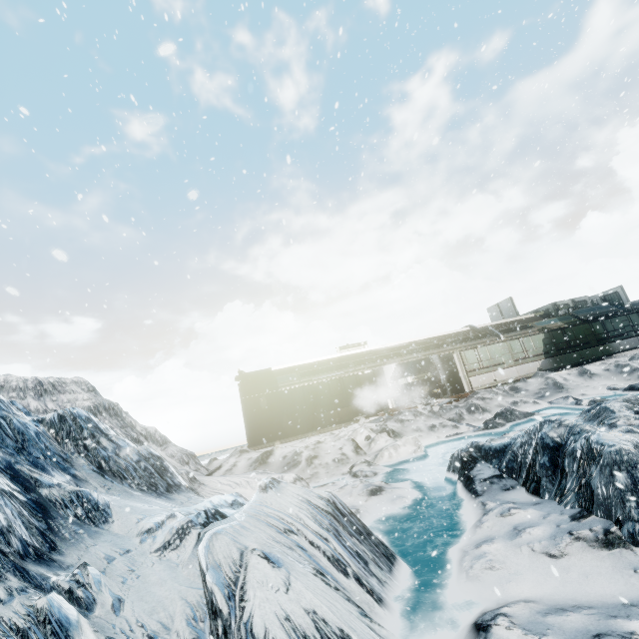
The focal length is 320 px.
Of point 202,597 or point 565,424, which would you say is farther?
point 565,424

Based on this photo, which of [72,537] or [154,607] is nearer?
[154,607]

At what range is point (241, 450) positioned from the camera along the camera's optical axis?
1466 cm

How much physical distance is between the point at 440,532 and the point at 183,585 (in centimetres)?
454

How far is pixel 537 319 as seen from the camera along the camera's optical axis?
84.2 ft

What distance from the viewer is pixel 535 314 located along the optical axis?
26781 millimetres

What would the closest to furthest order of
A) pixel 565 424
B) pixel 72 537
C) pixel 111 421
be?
pixel 72 537 → pixel 565 424 → pixel 111 421

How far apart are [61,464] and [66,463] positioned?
126 mm

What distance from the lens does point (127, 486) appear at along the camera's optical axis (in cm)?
696

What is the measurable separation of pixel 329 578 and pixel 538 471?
4.51m

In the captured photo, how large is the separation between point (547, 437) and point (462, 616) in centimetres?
390

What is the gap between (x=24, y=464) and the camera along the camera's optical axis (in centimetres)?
613

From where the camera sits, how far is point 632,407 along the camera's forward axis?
9.65m

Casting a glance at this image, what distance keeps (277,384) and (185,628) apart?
52.3ft

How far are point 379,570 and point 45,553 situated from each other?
185 inches

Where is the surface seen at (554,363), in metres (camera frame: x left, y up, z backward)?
(-16.27, -3.07, -22.11)

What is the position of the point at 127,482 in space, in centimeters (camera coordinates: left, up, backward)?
(424, -360, -705)

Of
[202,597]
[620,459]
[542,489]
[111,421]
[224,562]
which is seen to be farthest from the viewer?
[111,421]

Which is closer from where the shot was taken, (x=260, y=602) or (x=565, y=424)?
(x=260, y=602)

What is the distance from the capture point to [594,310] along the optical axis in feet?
78.6

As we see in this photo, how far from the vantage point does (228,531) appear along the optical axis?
400 centimetres

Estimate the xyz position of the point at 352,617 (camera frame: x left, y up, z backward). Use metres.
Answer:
(-0.36, -3.21, -3.44)

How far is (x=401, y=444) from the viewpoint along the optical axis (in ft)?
40.3
